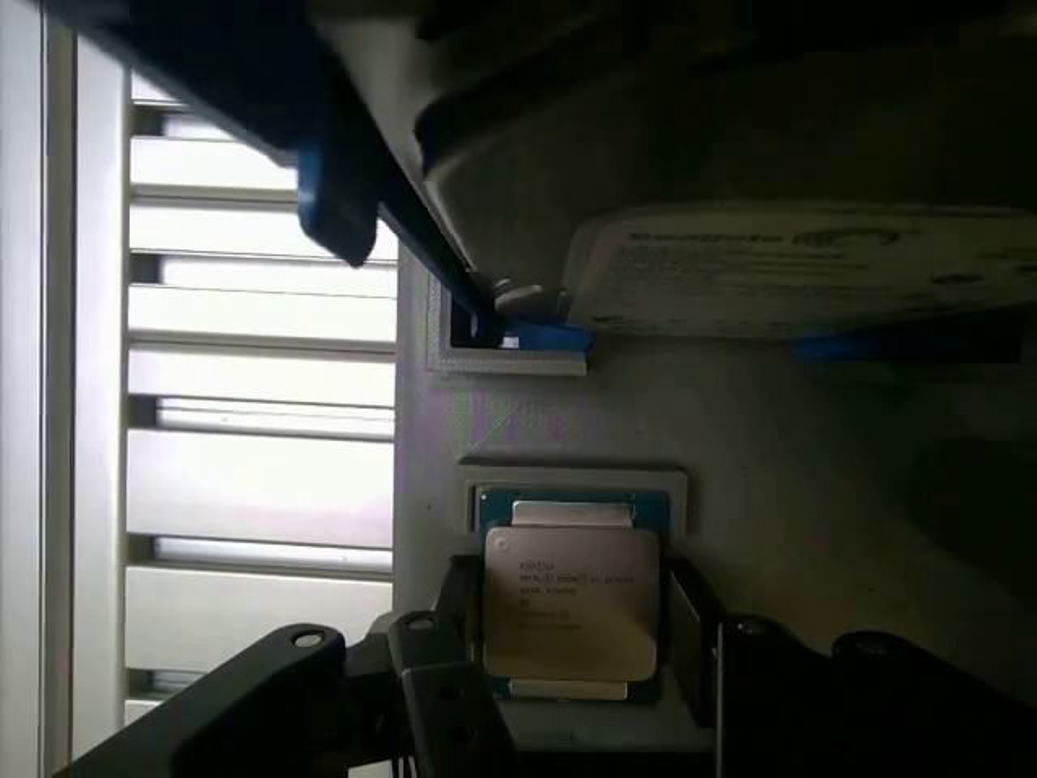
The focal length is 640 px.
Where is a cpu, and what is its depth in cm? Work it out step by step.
Pixel: (569, 605)
Edges: (569, 698), (573, 497)
Size in pixels = sqrt((573 - 569)^2 + (698 - 497)^2) = 201 px
Physical size ≈ 4.6 cm
Depth = focal length * physical size / size in pixels = 640 * 4.6 / 201 = 14.6 cm
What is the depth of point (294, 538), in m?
0.18
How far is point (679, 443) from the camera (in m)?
0.17
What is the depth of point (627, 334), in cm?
16.5
